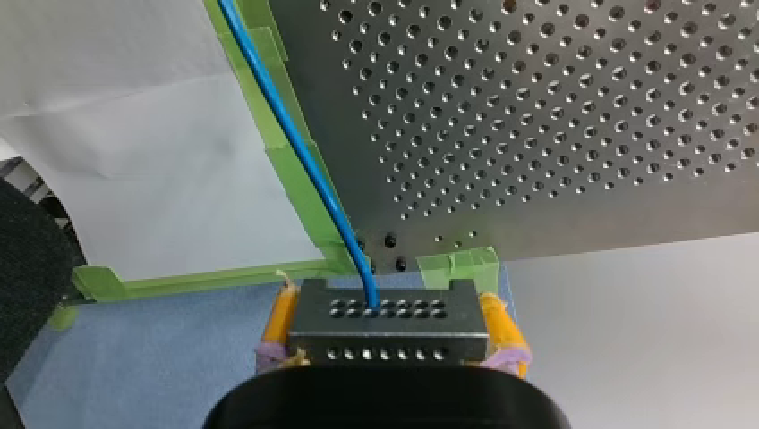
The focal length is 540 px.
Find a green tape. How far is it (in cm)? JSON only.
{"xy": [473, 263], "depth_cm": 48.3}
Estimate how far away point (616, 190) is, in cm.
41.0
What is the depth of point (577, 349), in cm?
69.9
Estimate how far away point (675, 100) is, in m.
0.356
